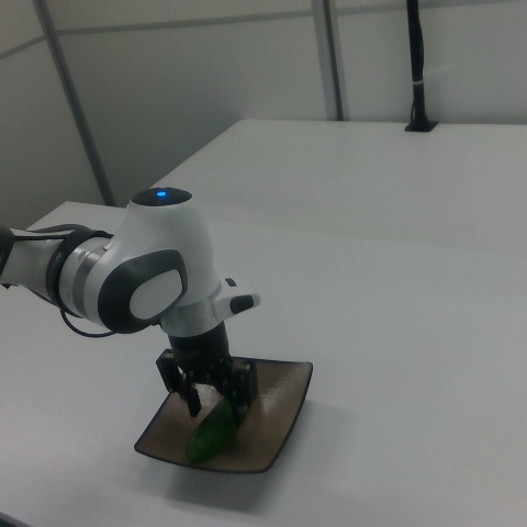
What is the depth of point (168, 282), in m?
0.736
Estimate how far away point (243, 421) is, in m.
0.922
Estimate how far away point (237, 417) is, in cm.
91.7
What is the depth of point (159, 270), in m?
0.723
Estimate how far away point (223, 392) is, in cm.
88.9
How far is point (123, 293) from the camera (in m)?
0.701
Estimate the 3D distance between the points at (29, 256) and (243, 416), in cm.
36.2
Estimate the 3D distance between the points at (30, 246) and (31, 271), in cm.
3.0
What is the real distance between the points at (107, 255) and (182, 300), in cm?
11.5
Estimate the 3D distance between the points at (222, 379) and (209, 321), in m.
0.106
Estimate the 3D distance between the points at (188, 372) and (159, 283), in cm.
20.5
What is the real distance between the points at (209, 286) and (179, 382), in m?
0.203
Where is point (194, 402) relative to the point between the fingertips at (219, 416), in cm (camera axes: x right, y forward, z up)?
-3.4, -0.1, 2.0
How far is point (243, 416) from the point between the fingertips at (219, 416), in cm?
4.7
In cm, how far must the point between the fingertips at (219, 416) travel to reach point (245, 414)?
4.9
